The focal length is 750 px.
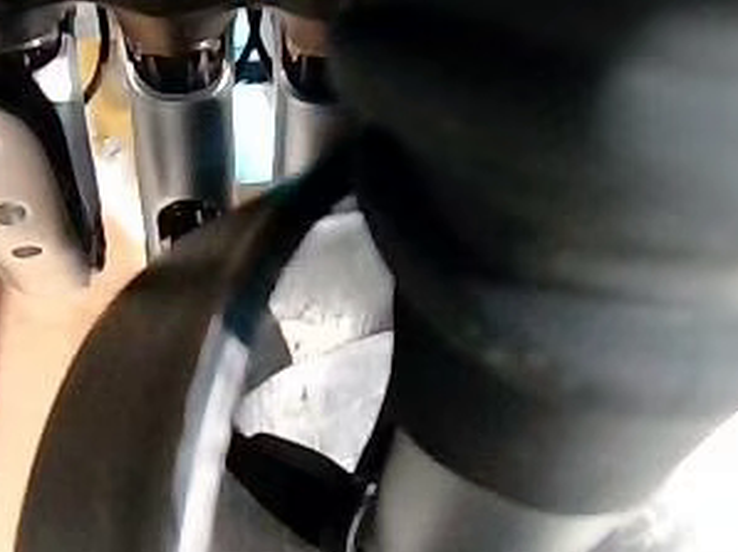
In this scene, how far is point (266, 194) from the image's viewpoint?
90 mm

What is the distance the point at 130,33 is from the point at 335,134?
0.034m

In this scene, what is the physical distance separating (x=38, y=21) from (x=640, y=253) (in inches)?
2.86

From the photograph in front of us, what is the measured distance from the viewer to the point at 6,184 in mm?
108

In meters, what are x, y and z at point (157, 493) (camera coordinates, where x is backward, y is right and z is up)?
(-0.078, -0.023, -0.024)

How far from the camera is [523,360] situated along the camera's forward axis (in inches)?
2.51

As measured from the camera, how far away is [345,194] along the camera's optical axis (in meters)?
0.088

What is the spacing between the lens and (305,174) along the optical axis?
0.292ft

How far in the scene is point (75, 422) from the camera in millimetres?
97

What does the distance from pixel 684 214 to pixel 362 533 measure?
6.3 cm

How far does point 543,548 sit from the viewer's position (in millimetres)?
84

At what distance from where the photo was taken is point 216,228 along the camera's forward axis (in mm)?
90

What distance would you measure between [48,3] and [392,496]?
70mm

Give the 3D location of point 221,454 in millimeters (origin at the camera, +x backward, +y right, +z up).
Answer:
(-80, -16, -20)

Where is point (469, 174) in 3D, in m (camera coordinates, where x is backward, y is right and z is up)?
(-0.058, 0.007, 0.007)

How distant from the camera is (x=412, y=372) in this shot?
0.075 m

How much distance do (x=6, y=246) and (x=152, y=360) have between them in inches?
2.00

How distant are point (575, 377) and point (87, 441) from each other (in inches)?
2.45
